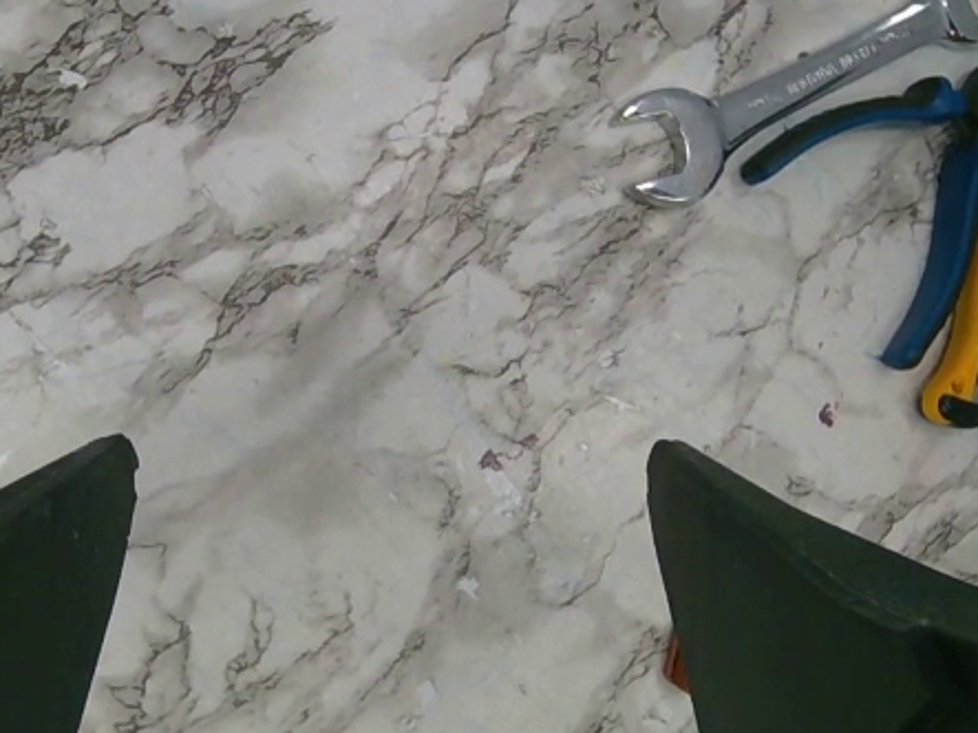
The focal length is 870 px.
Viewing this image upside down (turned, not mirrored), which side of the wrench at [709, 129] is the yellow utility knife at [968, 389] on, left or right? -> left
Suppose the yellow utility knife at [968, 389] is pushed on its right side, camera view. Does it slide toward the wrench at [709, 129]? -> yes
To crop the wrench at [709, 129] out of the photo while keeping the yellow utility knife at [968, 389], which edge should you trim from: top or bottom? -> top
